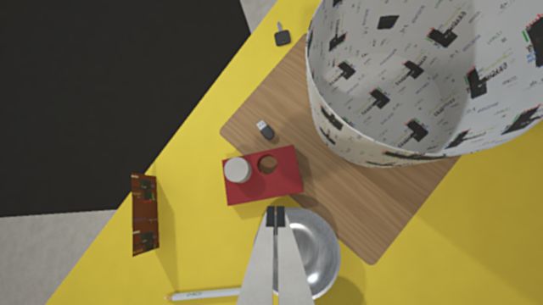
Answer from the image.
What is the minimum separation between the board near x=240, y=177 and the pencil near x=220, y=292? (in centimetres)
11
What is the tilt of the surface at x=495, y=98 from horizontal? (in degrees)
86
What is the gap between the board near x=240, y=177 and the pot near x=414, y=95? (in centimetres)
4
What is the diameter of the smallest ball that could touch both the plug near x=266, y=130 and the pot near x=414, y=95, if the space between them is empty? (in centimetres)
6
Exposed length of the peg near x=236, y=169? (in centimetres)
2
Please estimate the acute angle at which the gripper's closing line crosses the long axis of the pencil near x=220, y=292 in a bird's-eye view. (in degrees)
8
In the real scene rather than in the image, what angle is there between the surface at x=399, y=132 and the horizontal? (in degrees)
0
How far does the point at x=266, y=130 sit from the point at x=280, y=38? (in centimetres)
16
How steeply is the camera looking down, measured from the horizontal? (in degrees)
75
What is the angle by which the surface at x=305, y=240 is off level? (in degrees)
0
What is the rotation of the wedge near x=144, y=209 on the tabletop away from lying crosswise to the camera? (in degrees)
80
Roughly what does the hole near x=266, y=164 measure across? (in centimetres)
3
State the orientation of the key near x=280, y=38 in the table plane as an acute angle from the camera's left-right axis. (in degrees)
80
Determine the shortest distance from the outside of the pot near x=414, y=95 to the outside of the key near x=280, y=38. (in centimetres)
8
